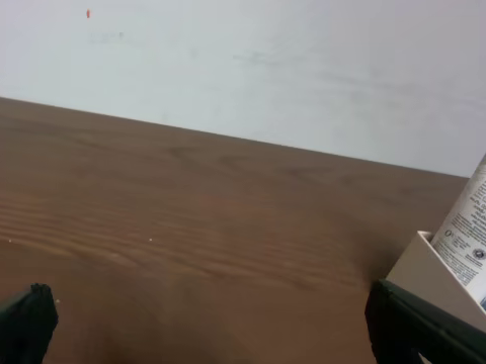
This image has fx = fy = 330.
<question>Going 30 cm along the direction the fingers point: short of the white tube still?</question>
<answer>Nope.</answer>
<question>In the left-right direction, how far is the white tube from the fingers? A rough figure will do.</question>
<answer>Roughly 20 cm to the right.</answer>
